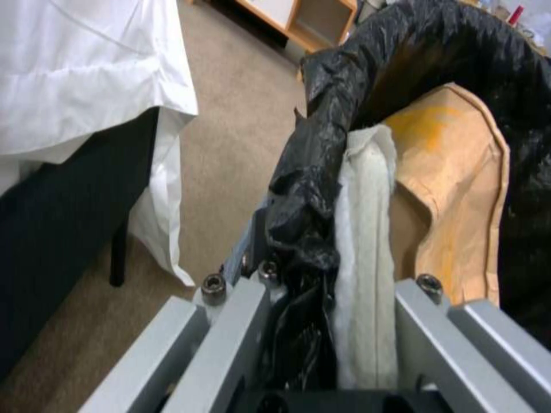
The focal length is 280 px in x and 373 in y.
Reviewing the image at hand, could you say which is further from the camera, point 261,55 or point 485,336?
point 261,55

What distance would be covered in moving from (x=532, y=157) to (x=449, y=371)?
0.534 feet

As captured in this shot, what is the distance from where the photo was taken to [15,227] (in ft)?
0.723

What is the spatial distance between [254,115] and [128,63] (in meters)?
0.940

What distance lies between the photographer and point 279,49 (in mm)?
1761

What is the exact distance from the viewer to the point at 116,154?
12.66 inches

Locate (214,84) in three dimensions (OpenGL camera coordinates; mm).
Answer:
(-247, 385, -1166)

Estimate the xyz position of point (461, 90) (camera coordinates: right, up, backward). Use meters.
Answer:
(0.098, 0.046, -0.145)

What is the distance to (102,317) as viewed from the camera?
0.510 m

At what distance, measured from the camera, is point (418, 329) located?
75 mm

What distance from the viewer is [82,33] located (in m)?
0.198

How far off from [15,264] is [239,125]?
87.3cm

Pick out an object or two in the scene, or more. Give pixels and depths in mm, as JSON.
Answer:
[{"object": "brown paper bag", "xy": [460, 172], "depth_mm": 122}]

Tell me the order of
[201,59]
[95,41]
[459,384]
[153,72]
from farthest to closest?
[201,59] > [153,72] > [95,41] > [459,384]

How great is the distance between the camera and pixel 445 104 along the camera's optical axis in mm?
142

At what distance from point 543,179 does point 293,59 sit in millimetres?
1719

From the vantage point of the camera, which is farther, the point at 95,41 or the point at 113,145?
the point at 113,145

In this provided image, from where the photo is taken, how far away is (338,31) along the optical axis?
1.637 metres
